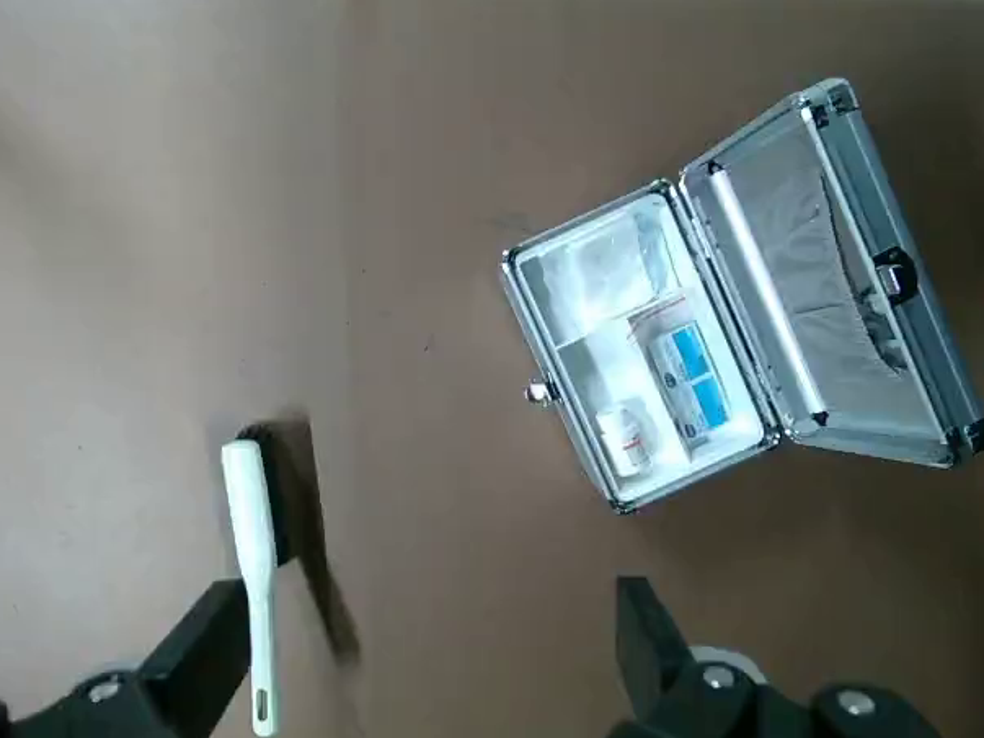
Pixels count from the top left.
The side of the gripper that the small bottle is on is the right.
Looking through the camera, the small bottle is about 55.3 centimetres away.
